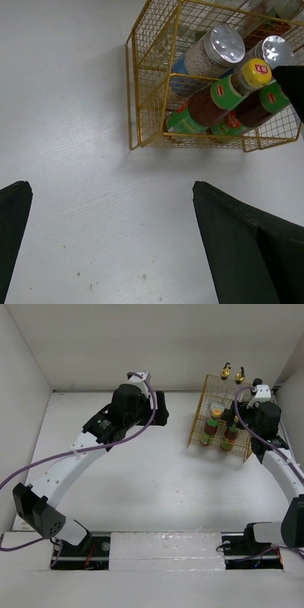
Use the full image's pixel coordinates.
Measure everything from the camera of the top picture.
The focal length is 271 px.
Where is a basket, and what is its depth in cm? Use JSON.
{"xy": [130, 91], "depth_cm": 50.4}
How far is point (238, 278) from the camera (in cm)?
9.4
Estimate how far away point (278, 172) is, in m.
0.579
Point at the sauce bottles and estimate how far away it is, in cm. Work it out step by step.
Position in the image: (220, 96)
Endpoints: (208, 87), (228, 113)
Size in pixels = sqrt((228 - 208)^2 + (113 - 87)^2) = 33 px
True size: about 4.2 cm
Depth = focal length * true size / size in pixels = 271 * 4.2 / 33 = 34.5 cm
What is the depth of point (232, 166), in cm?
54.3
